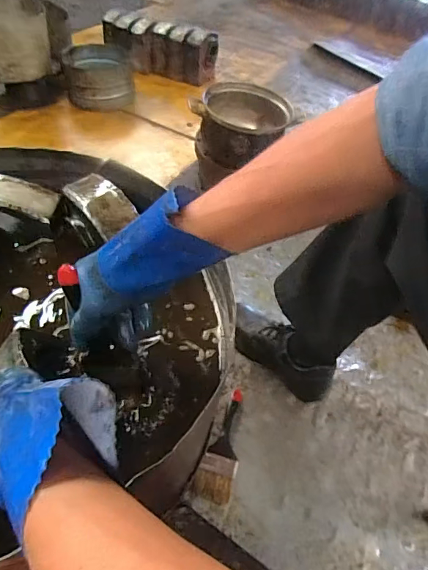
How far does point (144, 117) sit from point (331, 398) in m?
1.24

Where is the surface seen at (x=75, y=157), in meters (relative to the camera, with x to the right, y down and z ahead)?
(-0.223, -0.204, 0.676)

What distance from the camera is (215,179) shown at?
1.13 meters

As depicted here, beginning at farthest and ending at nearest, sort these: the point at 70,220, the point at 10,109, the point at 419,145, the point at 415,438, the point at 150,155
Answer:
1. the point at 10,109
2. the point at 150,155
3. the point at 415,438
4. the point at 70,220
5. the point at 419,145

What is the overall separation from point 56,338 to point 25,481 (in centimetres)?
30.2

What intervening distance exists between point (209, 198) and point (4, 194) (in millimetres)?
370

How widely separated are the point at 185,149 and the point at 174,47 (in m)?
0.66

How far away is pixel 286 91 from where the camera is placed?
6.606ft

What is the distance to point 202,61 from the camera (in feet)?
6.33

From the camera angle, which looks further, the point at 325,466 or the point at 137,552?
the point at 325,466

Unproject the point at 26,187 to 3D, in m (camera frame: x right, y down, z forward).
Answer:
(-0.276, -0.143, 0.619)

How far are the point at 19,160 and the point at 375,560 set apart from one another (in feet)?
2.86

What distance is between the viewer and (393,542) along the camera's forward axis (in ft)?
2.35

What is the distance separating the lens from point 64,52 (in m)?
1.64

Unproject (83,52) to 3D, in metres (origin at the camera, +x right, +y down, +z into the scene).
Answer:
(-0.528, -0.945, 1.710)

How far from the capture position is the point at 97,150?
1.48 meters

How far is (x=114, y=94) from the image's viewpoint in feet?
5.24

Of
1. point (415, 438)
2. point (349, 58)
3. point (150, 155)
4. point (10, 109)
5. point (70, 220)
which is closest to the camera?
point (70, 220)

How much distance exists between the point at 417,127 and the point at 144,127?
55.44 inches

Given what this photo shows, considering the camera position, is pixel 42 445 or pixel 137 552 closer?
pixel 137 552

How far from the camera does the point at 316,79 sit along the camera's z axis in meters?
2.01

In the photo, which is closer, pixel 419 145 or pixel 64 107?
pixel 419 145

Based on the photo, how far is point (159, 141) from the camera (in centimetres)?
153.6
